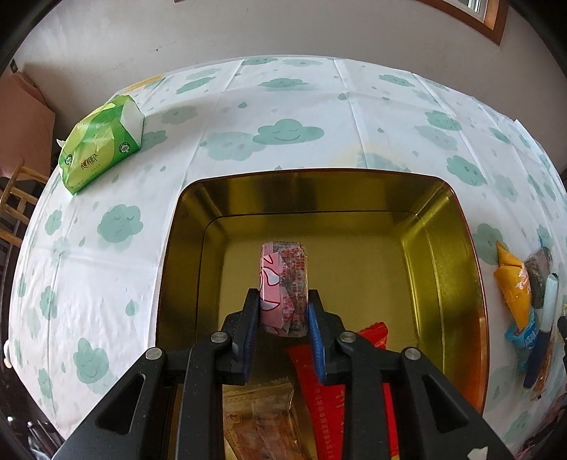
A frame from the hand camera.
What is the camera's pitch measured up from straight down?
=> Approximately 26 degrees
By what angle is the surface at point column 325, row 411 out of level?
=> Approximately 2 degrees
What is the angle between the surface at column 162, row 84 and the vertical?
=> Approximately 90 degrees
